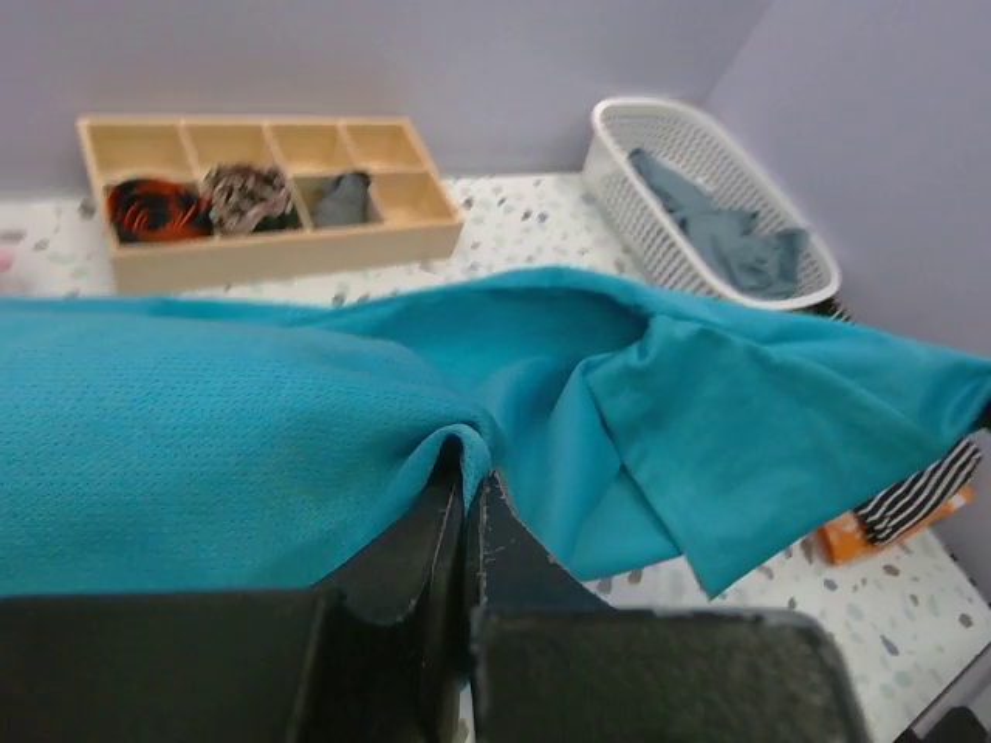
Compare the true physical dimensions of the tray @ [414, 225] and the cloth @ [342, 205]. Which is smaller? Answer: The cloth.
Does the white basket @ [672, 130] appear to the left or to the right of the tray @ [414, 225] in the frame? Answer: Right.
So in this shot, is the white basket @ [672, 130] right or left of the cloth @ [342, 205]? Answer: Right.
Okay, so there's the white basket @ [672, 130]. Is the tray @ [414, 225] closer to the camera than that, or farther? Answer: Closer.
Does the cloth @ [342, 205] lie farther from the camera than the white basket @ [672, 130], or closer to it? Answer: Closer.
